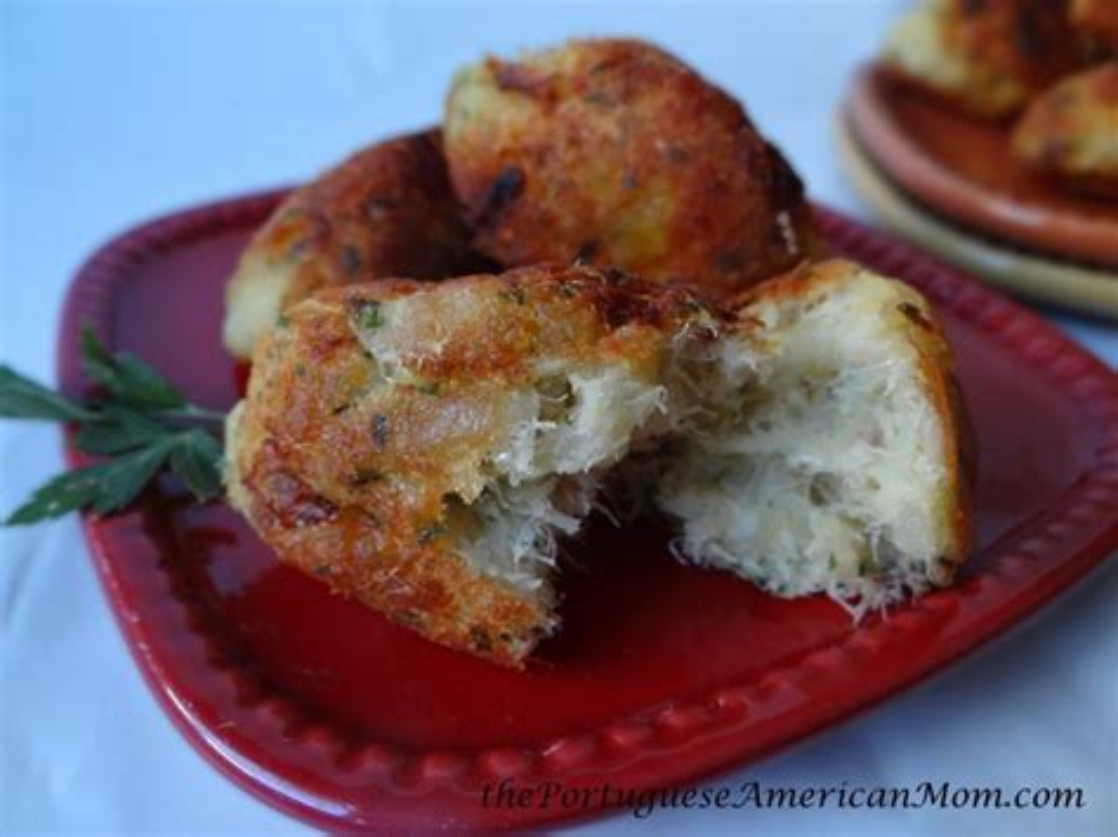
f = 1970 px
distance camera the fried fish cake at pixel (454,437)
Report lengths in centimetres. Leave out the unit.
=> 22.1
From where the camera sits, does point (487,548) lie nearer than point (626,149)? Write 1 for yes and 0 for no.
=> 1
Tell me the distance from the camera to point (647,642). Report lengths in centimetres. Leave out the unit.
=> 23.2
